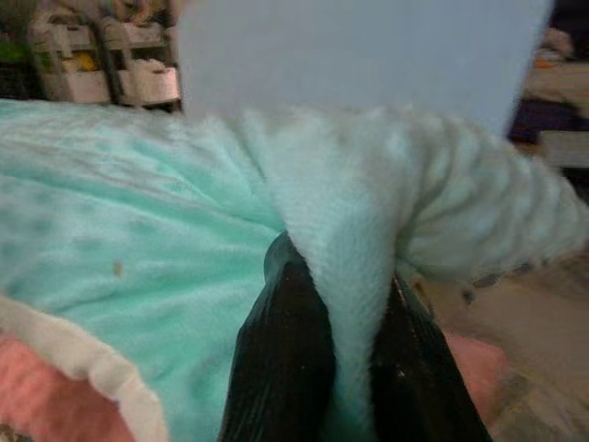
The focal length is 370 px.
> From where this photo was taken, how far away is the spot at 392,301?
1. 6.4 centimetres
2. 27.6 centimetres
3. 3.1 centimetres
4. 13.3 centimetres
1
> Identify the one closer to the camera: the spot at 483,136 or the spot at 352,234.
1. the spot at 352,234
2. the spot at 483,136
1
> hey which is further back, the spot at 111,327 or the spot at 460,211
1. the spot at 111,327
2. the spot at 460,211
2
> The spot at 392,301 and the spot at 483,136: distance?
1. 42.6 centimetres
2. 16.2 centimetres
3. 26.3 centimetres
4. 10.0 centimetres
4
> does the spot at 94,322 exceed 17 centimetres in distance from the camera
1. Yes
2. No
2
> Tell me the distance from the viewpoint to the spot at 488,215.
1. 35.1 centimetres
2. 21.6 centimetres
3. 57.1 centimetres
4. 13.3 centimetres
4
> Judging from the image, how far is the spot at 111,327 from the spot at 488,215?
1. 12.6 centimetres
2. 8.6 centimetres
1
